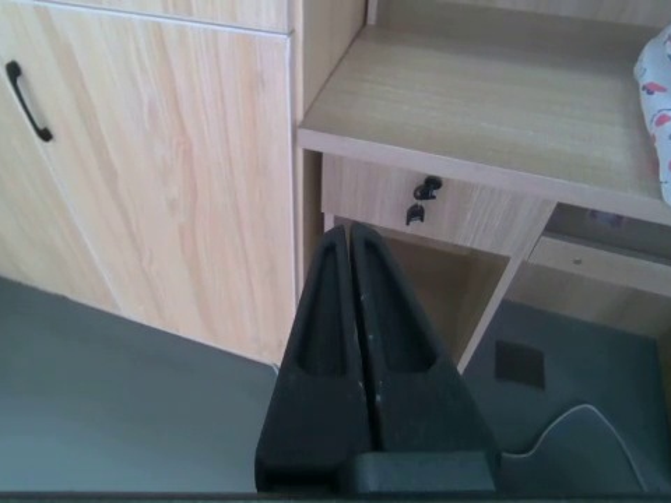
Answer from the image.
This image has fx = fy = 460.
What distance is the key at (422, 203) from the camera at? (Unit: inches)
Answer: 21.9
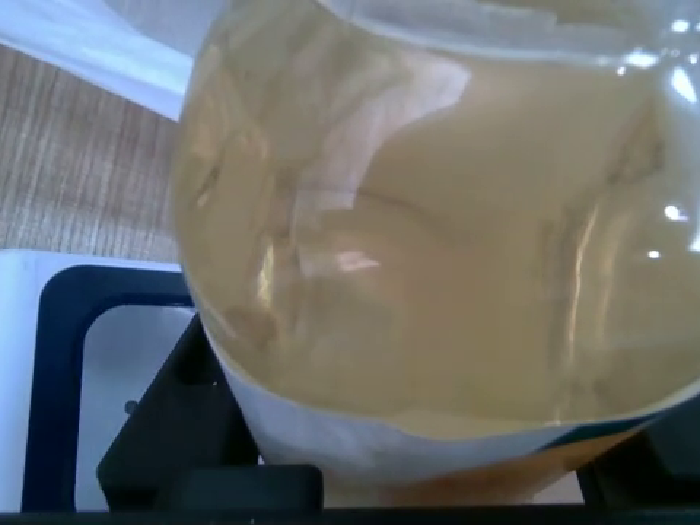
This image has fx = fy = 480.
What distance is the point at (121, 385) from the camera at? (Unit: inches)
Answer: 6.3
